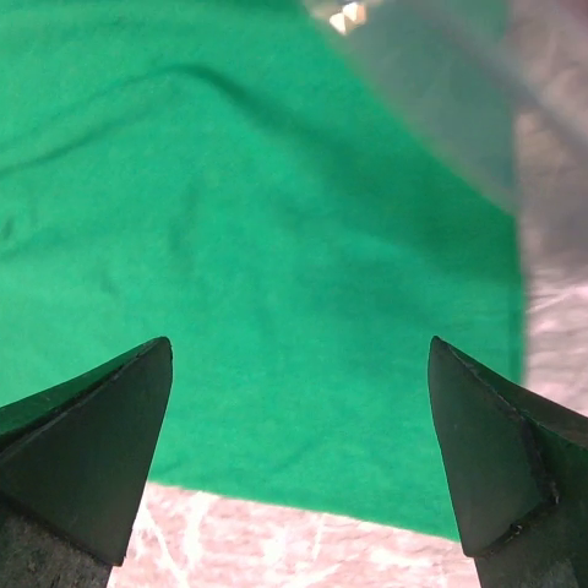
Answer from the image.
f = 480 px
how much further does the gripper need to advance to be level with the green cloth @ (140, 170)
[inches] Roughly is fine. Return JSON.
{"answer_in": 4}
